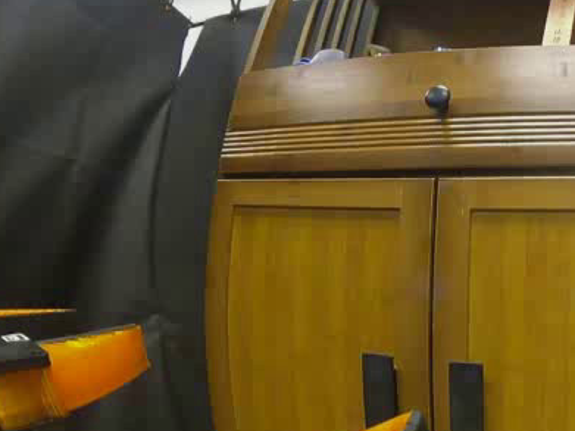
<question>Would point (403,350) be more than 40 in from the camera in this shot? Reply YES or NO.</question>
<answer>NO</answer>
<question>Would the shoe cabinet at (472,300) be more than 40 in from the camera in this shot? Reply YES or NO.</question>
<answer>NO</answer>
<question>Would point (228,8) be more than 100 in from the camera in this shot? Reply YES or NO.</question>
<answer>NO</answer>
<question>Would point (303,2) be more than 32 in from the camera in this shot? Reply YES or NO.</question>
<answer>YES</answer>
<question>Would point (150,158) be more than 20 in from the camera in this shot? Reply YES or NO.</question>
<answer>YES</answer>
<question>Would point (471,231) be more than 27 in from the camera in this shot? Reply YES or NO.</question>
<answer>NO</answer>
